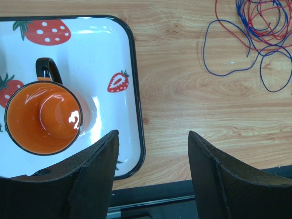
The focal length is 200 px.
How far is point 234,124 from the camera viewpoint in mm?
369

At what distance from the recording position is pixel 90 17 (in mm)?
315

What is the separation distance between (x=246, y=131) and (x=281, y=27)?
0.22 meters

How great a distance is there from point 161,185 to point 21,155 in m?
0.24

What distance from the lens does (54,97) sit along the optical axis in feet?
1.02

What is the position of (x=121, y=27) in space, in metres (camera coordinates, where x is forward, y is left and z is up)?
(0.322, 0.039, 0.132)

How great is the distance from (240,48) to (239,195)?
37.3 centimetres

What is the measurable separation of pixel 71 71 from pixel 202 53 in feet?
0.76

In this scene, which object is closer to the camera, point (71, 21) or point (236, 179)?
point (236, 179)

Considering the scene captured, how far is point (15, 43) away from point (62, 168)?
31.4 cm

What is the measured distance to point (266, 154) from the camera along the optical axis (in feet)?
1.25

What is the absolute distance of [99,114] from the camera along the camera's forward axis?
1.084 feet

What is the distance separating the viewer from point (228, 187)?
0.07 metres

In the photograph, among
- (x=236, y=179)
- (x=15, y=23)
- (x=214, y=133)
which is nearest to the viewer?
(x=236, y=179)

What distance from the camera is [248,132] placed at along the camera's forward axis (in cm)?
37.3

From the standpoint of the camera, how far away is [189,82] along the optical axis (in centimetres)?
35.5

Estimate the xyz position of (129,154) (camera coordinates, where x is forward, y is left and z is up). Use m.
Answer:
(0.334, 0.027, -0.076)

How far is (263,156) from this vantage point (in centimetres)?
37.9

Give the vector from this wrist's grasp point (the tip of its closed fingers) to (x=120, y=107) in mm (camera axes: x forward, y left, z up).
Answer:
(186, 48, 24)

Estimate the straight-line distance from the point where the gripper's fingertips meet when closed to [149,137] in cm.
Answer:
20.0

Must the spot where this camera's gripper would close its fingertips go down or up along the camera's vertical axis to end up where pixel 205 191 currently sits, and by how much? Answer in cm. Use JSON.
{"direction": "down", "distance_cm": 2.1}

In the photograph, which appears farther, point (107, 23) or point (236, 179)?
point (107, 23)

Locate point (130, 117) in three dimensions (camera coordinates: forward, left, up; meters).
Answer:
(0.335, 0.025, -0.014)

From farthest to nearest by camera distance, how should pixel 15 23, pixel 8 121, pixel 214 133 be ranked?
pixel 214 133
pixel 15 23
pixel 8 121

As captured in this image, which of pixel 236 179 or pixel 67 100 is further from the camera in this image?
pixel 67 100

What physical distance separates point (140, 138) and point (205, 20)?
244mm

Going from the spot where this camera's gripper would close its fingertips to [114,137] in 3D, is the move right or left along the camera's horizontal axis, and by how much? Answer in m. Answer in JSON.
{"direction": "left", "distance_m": 0.026}
